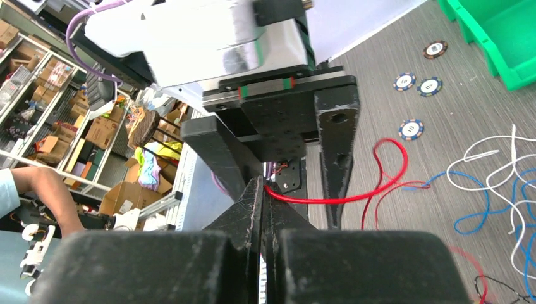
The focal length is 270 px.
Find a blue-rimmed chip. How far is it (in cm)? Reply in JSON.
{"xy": [430, 87], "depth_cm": 48.0}
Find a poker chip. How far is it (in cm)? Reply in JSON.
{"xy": [412, 126], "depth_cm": 47.0}
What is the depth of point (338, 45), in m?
0.722
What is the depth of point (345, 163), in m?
0.161
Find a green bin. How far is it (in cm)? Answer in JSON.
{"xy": [495, 21], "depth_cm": 45.1}
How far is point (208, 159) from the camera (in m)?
0.160
